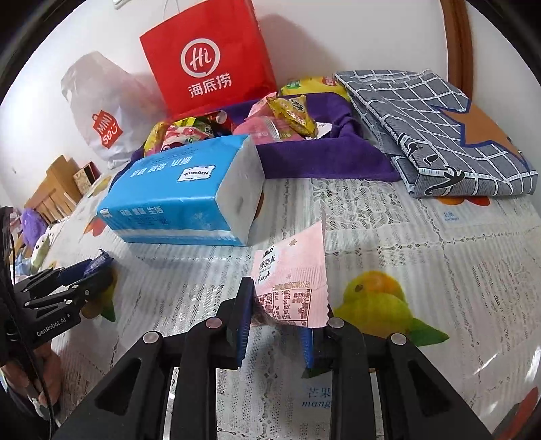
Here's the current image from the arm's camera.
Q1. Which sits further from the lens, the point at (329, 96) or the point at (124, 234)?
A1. the point at (329, 96)

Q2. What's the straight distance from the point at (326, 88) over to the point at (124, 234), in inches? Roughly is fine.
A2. approx. 15 inches

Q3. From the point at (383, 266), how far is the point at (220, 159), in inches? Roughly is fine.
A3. approx. 5 inches

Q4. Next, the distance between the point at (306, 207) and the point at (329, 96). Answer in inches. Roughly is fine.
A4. approx. 10 inches

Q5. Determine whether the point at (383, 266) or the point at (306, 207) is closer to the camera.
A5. the point at (383, 266)

